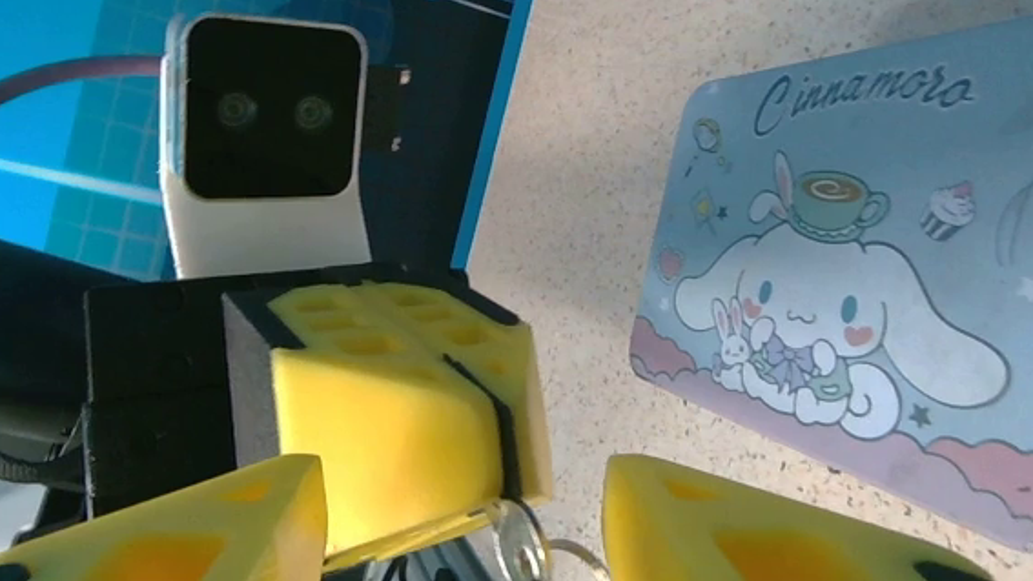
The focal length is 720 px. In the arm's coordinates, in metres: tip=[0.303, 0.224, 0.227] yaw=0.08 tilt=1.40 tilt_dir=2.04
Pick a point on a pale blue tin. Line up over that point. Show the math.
Pale blue tin: at (851, 290)
Spot straight below the gripper: (541, 500)
Gap right in the picture ≈ -0.029 m, after correcting for the viewing angle (in raw pixels, the point is right of the landing spot)
Gap up in the picture ≈ 0.087 m
Picture right, in the arm's axes = (cos(yaw), sin(yaw)) = (cos(0.08), sin(0.08)) = (0.997, 0.080)
Picture up, in the arm's axes = (-sin(yaw), cos(yaw)) = (-0.080, 0.997)
Move = gap right · picture right + gap up · picture up = -0.029 · (0.997, 0.080) + 0.087 · (-0.080, 0.997) = (-0.036, 0.084) m
Goal = tip + move = (0.303, 0.224) + (-0.036, 0.084) = (0.267, 0.308) m
Length of the move = √((-0.036)² + 0.084²) = 0.091 m
Lined up already (within 0.02 m)? 0.091 ≥ 0.02, so no
